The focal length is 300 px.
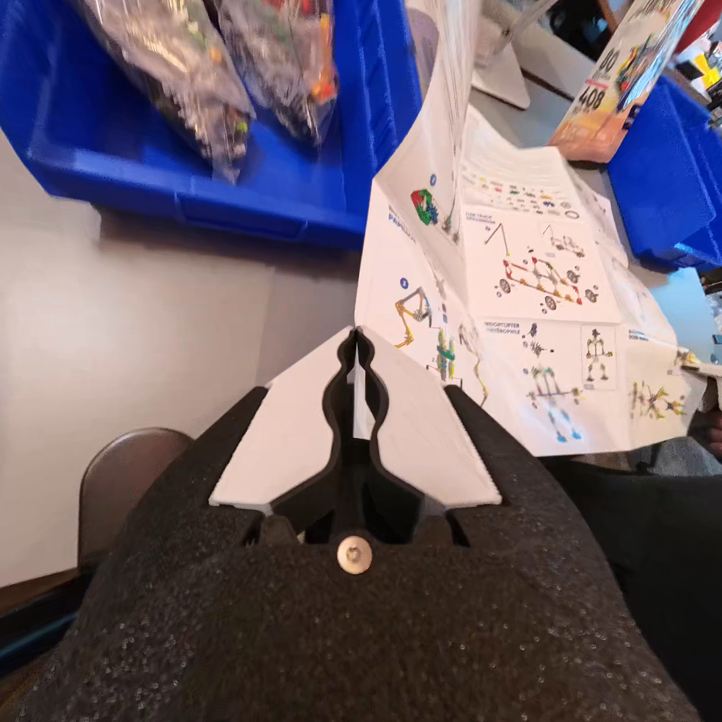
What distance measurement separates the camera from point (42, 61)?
0.502 ft

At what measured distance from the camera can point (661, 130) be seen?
487 millimetres

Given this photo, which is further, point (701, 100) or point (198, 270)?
point (701, 100)

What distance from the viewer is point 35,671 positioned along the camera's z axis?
0.148 m

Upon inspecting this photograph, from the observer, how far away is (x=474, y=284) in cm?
32.7

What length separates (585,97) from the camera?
40.5 cm

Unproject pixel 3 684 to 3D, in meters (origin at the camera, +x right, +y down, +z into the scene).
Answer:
(-0.168, 0.152, 0.142)

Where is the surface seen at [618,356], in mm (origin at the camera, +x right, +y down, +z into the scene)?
(325, -5, 382)

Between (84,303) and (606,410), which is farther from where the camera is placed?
(606,410)

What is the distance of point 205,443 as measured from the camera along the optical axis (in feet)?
0.251

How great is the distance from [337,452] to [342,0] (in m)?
0.442

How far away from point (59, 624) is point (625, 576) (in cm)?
33.5

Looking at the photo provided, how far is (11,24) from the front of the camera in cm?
13.4

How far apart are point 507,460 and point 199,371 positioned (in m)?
0.194

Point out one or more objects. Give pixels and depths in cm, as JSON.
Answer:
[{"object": "large white instruction sheet", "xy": [539, 281], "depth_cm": 36.7}, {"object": "grey table", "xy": [137, 312], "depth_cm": 19.5}, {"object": "toy box", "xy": [609, 90], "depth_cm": 41.2}, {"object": "blue bin", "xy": [273, 203], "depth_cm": 19.7}]

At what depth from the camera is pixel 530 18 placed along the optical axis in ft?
1.446

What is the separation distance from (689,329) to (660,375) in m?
0.279

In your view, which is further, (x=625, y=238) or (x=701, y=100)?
(x=701, y=100)
